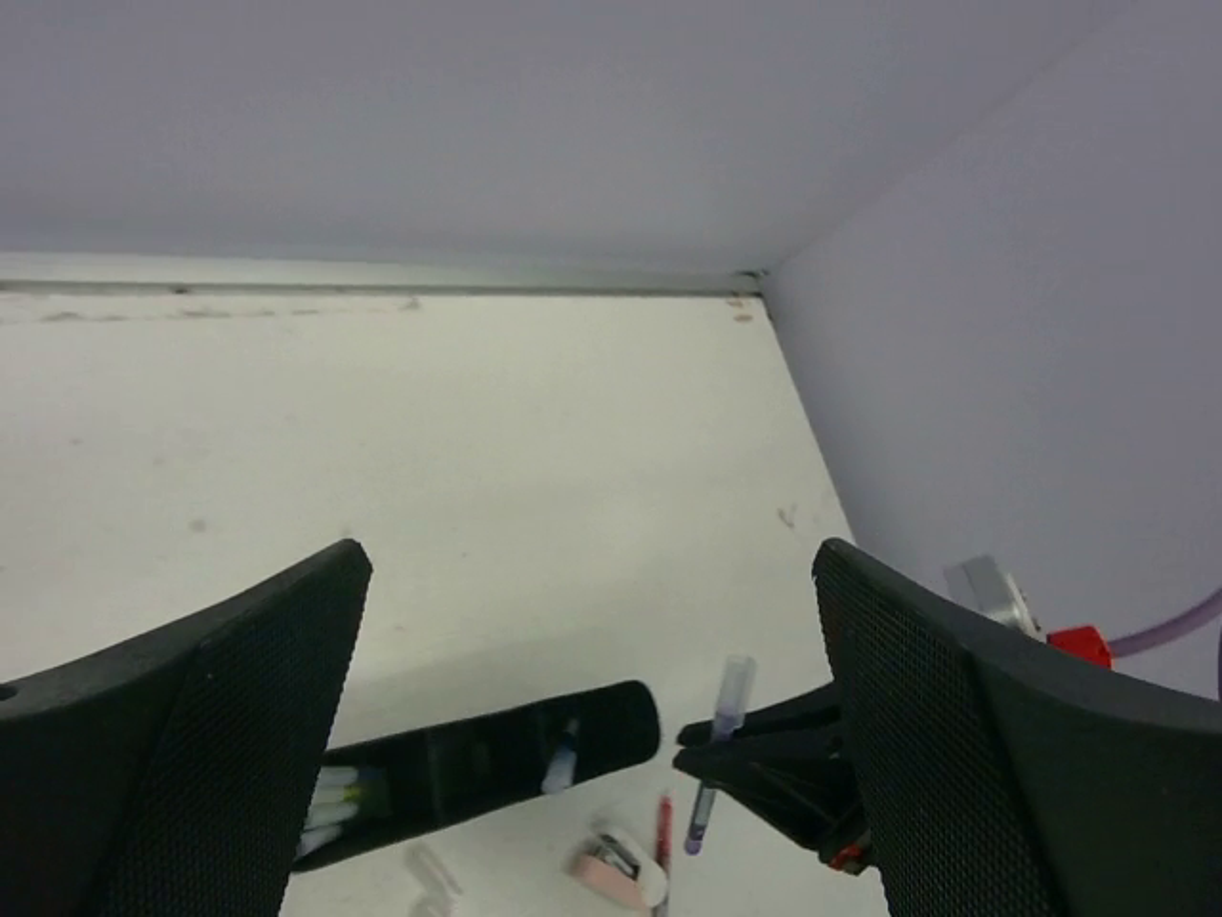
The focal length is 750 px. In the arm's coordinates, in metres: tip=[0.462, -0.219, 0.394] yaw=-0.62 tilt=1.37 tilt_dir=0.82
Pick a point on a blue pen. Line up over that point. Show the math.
Blue pen: at (722, 721)
Where the gripper would land: (234, 761)
Error right in the image ~ 0.186 m
Error up in the image ~ 0.013 m
Image right, in the arm's axes = (cos(yaw), sin(yaw)) = (cos(-0.62), sin(-0.62)) = (0.814, -0.581)
Image up, in the arm's axes = (-sin(yaw), cos(yaw)) = (0.581, 0.814)
Move = error right * image right + error up * image up = 0.186 * (0.814, -0.581) + 0.013 * (0.581, 0.814) = (0.159, -0.097) m
New position = tip + move = (0.462, -0.219) + (0.159, -0.097) = (0.621, -0.316) m
Distance to move = sqrt(0.159**2 + (-0.097)**2) = 0.186 m
Lined up before the move (within 0.02 m)? 0.186 >= 0.02, so no
